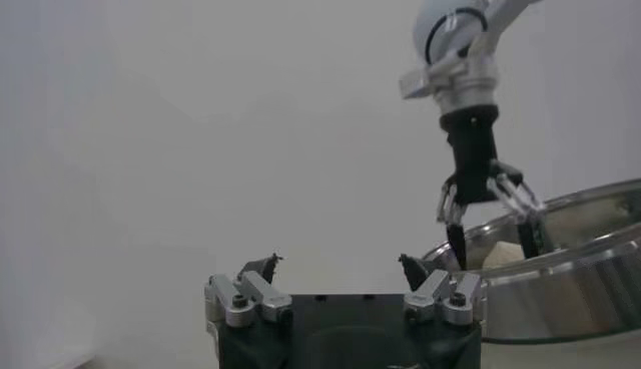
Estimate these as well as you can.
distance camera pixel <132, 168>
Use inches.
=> Maybe 26.8 in.
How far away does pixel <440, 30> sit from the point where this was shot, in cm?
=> Pixel <440, 30> sits about 35.2 cm away.
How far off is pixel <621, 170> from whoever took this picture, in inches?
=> I'd say 29.3 in.
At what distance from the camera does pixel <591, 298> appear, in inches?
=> About 10.2 in from the camera.
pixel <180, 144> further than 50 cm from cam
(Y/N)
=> Y
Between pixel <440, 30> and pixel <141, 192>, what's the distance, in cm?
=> About 62.7 cm, straight-line.
